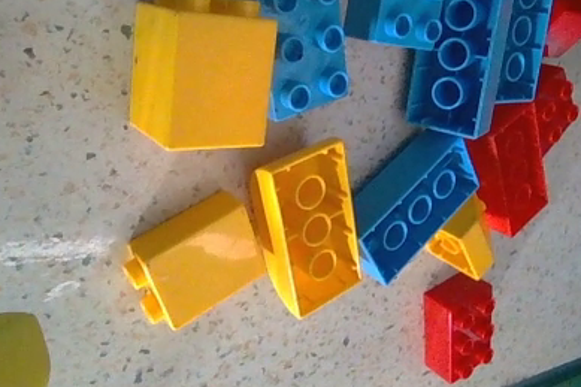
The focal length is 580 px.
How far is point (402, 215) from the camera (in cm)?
24.4
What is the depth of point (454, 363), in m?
0.299
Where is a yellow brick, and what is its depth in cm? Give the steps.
Position in the image: (202, 67)
Opposite edges: (133, 67), (270, 77)
Apparent span = sqrt((270 - 133)^2 + (77 - 67)^2) = 137 px
Physical span: about 4.1 cm
Distance from the camera = focal length * physical span / apparent span = 580 * 4.1 / 137 = 17.4 cm
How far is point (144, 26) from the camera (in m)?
0.170
